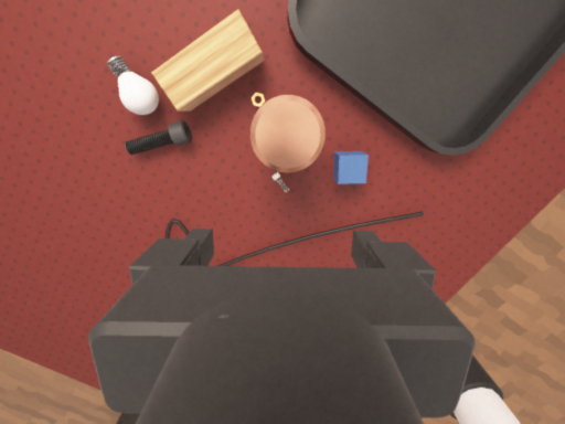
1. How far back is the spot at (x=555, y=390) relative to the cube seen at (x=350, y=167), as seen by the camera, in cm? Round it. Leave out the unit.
100
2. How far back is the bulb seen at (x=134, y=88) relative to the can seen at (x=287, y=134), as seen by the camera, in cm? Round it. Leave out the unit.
8
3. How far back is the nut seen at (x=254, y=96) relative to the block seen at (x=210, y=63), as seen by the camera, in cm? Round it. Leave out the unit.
4
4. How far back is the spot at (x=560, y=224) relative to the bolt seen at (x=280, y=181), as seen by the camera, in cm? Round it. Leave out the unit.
68
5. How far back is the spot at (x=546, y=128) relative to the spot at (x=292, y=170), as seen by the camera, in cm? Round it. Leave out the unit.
12
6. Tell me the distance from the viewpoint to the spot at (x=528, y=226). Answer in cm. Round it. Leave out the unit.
102
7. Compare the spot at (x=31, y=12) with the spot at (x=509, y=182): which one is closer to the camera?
spot at (x=31, y=12)
